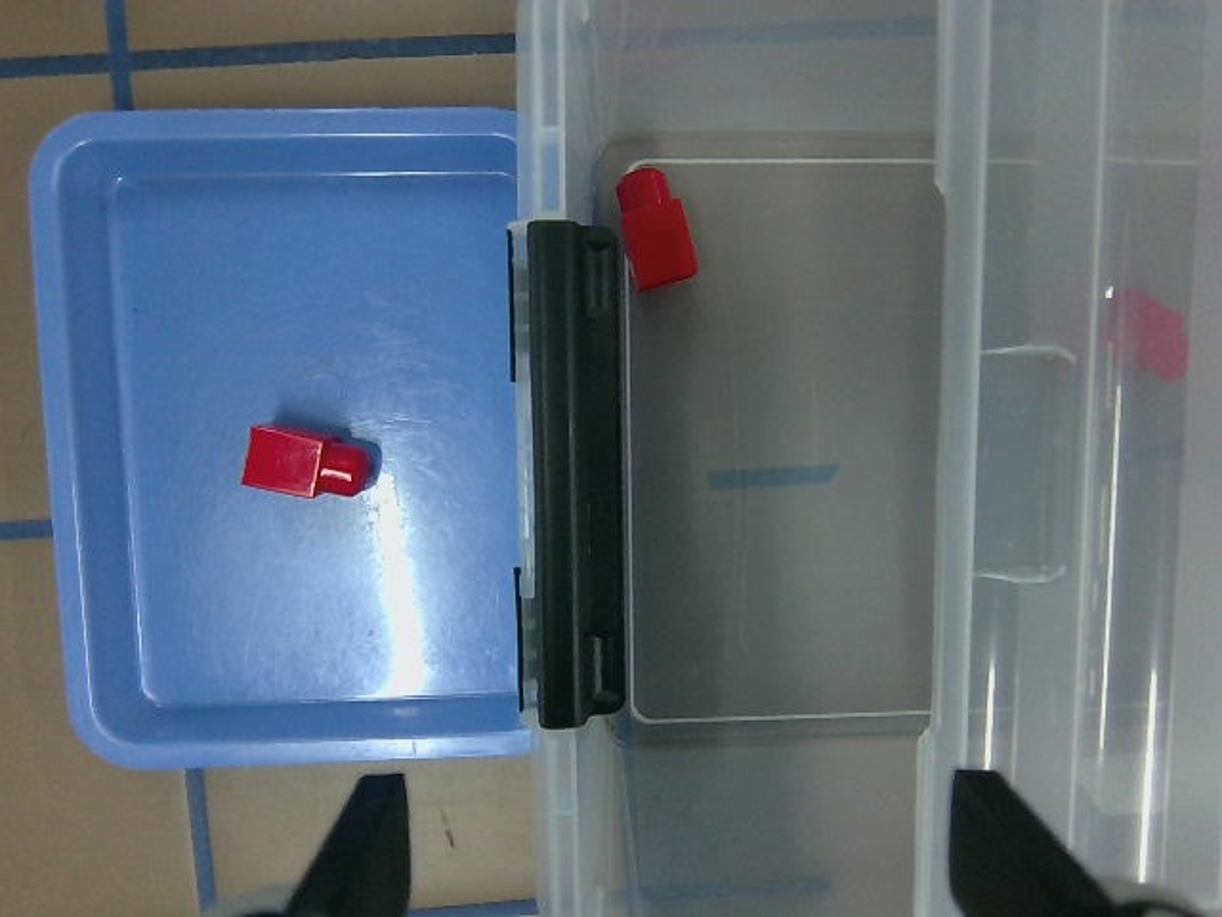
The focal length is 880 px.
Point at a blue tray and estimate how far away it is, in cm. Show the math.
Pixel: (243, 268)
Edges: (272, 112), (284, 761)
Size in pixels = √((284 − 272)² + (761 − 112)²) = 649 px
Actual size ≈ 33.2 cm
Distance = focal length × actual size ÷ size in pixels = 880 × 33.2 ÷ 649 = 45.0 cm
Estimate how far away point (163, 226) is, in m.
0.462
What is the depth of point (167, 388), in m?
0.468
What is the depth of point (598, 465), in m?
0.318
